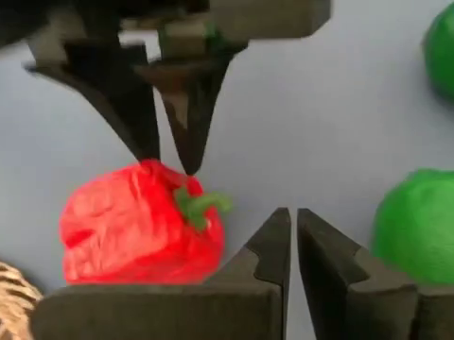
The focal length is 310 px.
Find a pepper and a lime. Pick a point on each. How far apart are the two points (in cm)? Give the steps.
Pepper: at (141, 225), depth ≈ 14.1 cm
Lime: at (452, 237), depth ≈ 11.5 cm
Offset in the image plane ≈ 12.9 cm
Depth offset = 14.1 - 11.5 = 2.6 cm
Straight-line distance = √(offset in the image plane² + depth offset²) = √(12.9² + 2.6²) = 13.2 cm
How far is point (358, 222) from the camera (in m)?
0.182
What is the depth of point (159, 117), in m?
0.248
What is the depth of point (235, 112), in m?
0.235
